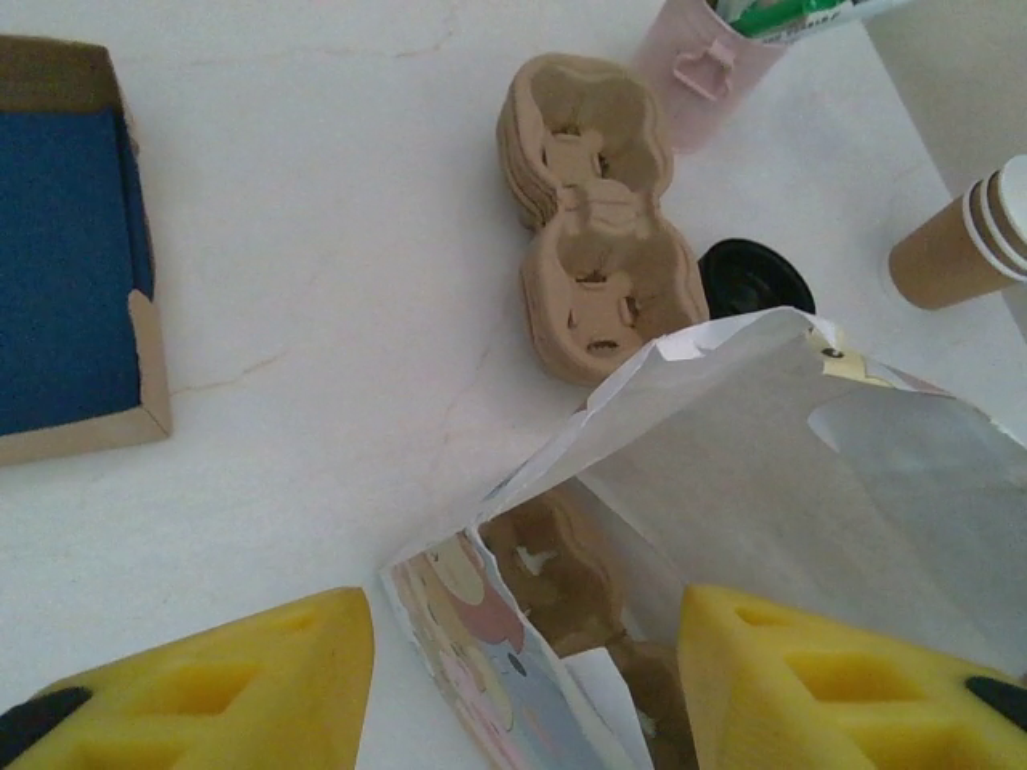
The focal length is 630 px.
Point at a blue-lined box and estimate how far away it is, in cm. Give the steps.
Position in the image: (84, 384)
Endpoints: (85, 45), (85, 451)
Apparent size = 451 - 45 = 406 px
Physical size ≈ 21.6 cm
Depth = focal length × physical size / apparent size = 630 × 21.6 / 406 = 33.5 cm
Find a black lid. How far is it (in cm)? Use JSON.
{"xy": [746, 279], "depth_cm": 46.1}
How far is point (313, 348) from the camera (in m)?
0.376
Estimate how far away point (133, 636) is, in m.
0.306
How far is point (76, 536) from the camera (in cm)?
31.1
